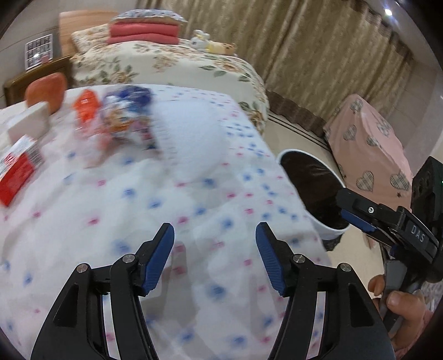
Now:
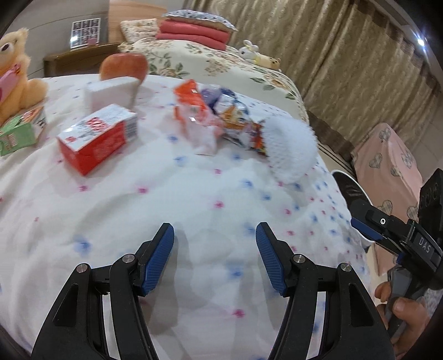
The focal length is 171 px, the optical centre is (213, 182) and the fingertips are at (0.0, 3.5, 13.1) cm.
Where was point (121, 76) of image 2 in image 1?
[38, 101]
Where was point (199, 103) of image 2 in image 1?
[84, 114]
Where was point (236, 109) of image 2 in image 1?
[115, 109]
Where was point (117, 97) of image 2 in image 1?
[31, 125]
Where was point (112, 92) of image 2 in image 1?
[26, 122]
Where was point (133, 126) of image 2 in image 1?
[35, 154]
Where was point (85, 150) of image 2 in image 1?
[1, 185]
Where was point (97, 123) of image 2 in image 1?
[10, 159]
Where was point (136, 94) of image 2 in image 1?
[51, 116]
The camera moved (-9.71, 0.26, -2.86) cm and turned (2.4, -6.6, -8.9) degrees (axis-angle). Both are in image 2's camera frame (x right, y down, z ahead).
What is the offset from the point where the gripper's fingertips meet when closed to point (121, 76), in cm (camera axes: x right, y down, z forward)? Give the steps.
In image 1: (38, 101)
Lens distortion: too large to triangulate
Depth ≈ 20.4 cm
Right of the camera ≈ -14.6 cm
Down from the camera ≈ -16.9 cm
From the fingertips = (right, down, depth) - fingertips = (-14.6, -16.9, 20.4) - (0.0, 3.5, 13.1) = (-14.6, -20.4, 7.3) cm
If I closed now, would that point be between the fingertips? no
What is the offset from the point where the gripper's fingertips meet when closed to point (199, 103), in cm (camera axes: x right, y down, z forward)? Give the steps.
In image 1: (84, 114)
Lens distortion: too large to triangulate
Depth ≈ 18.9 cm
Right of the camera ≈ -1.7 cm
Down from the camera ≈ -9.4 cm
From the fingertips = (right, down, depth) - fingertips = (-1.7, -9.4, 18.9) - (0.0, 3.5, 13.1) = (-1.7, -12.9, 5.8) cm
If I closed now, would that point be between the fingertips? no
